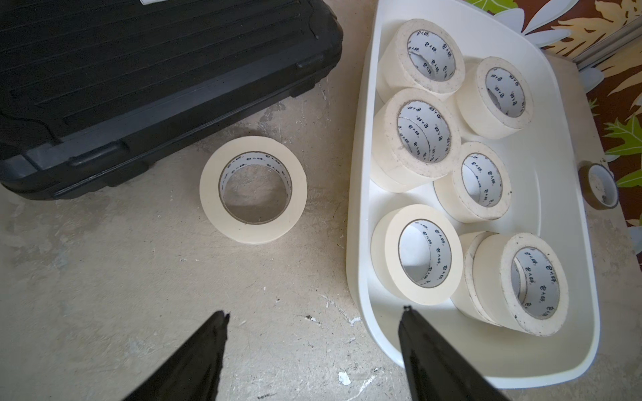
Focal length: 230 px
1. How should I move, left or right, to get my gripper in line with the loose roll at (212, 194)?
Left.
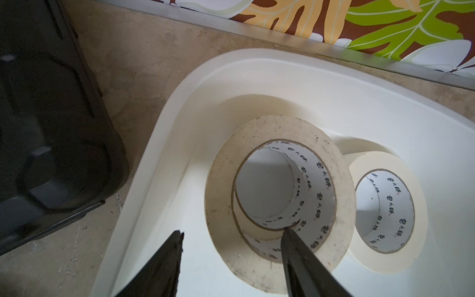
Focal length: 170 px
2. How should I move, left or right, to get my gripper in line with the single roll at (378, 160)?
Right.
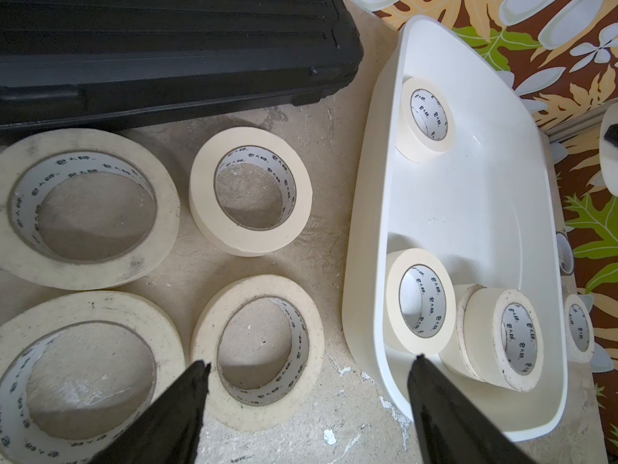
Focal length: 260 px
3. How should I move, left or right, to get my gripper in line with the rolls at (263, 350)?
Left.
